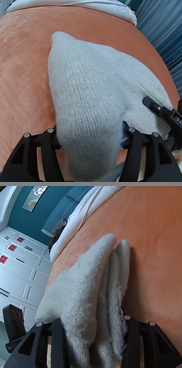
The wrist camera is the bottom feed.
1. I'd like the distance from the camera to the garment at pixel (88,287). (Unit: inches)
3.4 in
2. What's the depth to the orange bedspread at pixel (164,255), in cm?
10.3 cm
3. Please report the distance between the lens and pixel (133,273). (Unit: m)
0.145 m
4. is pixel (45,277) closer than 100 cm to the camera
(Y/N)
N
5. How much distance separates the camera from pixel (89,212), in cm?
74.6 cm
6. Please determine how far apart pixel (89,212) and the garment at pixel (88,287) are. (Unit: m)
0.965 m
